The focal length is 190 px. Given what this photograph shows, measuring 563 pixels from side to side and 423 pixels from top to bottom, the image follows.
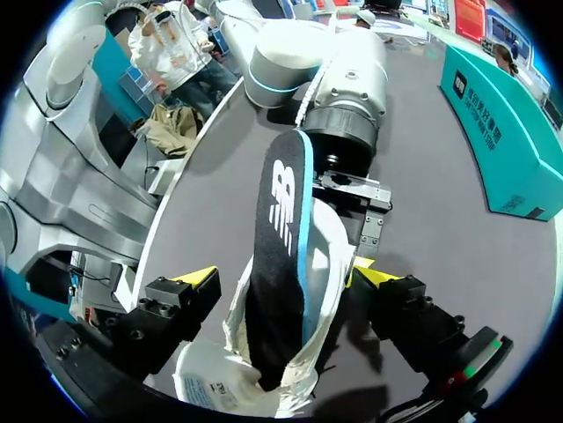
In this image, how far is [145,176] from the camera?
0.83m

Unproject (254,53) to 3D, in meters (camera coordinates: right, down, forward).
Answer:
(-0.046, -0.220, 0.207)

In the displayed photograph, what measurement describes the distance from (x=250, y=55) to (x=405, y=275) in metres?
0.42

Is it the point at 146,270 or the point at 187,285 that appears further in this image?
the point at 146,270

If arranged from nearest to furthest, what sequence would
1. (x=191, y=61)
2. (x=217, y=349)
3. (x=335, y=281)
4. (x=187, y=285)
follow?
(x=187, y=285) < (x=335, y=281) < (x=217, y=349) < (x=191, y=61)

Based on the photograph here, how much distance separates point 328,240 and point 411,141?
26.3 centimetres

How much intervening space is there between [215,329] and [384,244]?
0.26 metres

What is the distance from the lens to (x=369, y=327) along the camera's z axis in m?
0.17

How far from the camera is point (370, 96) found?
0.561 ft

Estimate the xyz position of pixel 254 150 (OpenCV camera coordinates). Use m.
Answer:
(-0.059, -0.101, 0.344)

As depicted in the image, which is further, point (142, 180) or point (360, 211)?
point (142, 180)

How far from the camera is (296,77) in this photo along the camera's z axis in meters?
0.23

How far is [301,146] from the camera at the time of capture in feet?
0.35

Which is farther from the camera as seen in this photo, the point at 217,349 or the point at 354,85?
the point at 217,349

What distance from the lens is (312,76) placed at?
0.24 meters

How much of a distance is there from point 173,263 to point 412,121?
0.52 metres

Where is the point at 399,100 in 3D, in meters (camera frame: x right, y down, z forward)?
(0.247, -0.221, 0.304)

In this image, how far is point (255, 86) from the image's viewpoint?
0.27 m

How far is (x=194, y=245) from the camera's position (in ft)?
0.94

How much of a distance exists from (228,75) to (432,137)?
1279 millimetres

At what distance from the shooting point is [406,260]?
18.6cm

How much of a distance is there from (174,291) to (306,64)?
279 millimetres

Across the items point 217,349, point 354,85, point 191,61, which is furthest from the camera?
point 191,61
